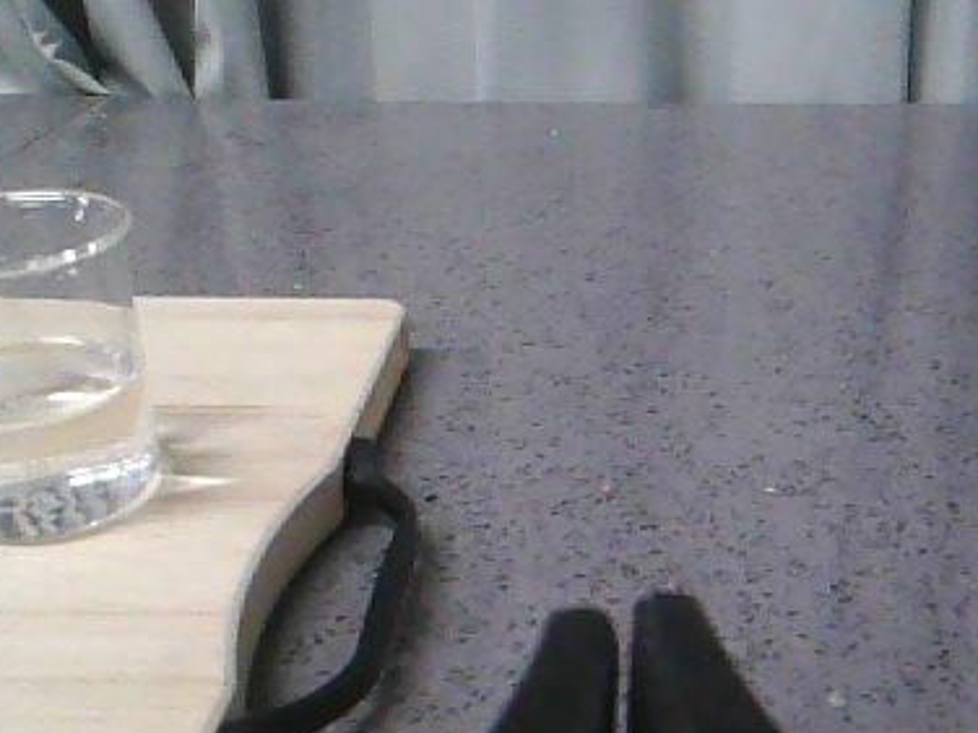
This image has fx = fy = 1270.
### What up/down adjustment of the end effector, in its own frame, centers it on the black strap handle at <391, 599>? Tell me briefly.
Move 6.9 centimetres down.

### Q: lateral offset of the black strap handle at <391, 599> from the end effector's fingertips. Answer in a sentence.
The TCP must translate sideways to align with the black strap handle at <391, 599>, by 4.9 centimetres left.

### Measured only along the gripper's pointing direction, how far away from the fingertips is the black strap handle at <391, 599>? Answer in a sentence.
The gripper's remaining advance to be level with the black strap handle at <391, 599> is 12.8 centimetres.

